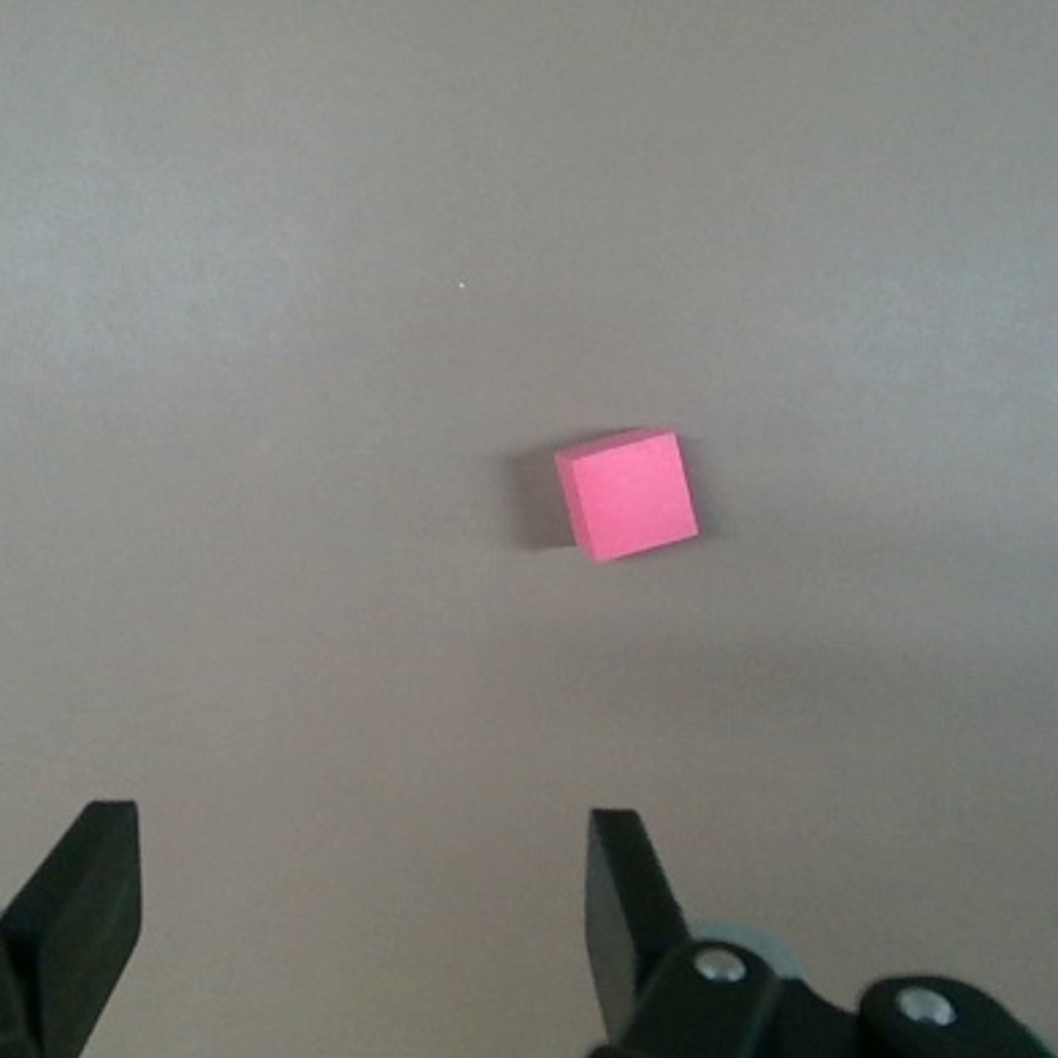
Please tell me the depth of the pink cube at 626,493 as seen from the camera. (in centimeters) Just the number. 57.8
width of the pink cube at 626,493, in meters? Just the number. 0.065
